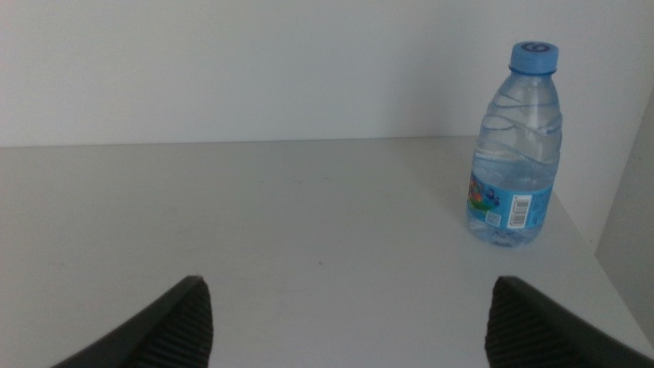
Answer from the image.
Query: Question for the scene: gripper goes 100 millimetres ahead in its facing direction — is the bottle @ (516, 153) still beyond it?
Result: Yes.
Query: Do we move right or left to line up with the bottle @ (516, 153)?
Result: Right.
